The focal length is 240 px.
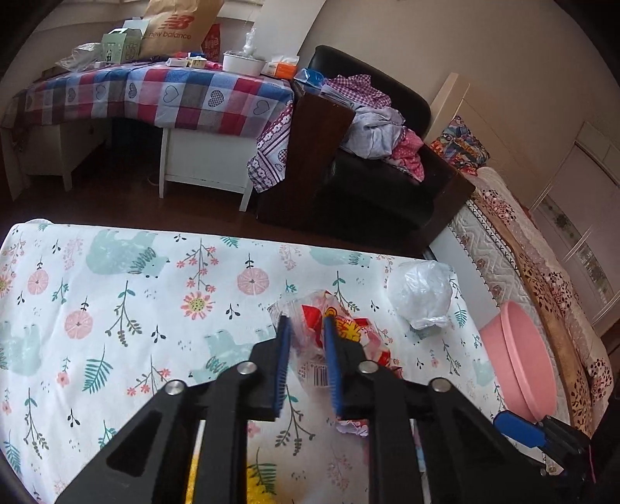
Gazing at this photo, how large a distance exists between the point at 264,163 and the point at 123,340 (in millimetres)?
722

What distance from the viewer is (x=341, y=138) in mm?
703

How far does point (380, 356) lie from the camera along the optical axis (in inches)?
4.90

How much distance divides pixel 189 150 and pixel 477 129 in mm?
1802

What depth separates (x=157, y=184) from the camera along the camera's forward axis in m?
0.87

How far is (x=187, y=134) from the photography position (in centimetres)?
65.6

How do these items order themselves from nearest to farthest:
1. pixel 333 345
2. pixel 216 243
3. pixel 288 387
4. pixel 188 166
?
pixel 333 345
pixel 288 387
pixel 216 243
pixel 188 166

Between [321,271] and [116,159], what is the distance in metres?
1.32

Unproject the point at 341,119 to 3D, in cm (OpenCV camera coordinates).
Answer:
(10.6, -45.3, 65.2)

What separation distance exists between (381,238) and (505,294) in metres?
0.65

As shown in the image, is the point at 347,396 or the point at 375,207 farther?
the point at 375,207

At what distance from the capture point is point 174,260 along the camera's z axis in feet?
0.49

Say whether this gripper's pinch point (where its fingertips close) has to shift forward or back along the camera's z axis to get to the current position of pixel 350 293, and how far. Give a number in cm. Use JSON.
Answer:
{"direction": "forward", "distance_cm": 7.6}

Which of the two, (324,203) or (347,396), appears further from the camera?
(324,203)

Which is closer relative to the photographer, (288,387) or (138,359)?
(138,359)

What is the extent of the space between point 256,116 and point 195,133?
0.724ft

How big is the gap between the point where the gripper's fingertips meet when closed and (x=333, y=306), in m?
0.02

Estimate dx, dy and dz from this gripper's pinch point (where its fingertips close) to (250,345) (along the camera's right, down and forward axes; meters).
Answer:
(-0.037, 0.018, 0.013)

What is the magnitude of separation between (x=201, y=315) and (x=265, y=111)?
712mm

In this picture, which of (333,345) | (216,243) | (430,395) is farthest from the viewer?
(216,243)

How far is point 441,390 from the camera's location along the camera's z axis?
0.06 metres

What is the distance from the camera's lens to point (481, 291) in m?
0.89

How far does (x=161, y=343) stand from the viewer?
119mm

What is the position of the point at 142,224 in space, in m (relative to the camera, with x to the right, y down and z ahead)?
(-0.624, -0.147, 0.733)

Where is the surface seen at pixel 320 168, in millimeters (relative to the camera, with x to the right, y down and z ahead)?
(42, -326, 772)

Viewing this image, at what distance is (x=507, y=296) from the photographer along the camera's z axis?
29.54 inches

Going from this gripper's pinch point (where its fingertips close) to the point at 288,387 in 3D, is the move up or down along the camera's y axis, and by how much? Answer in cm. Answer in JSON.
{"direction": "down", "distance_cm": 4.3}
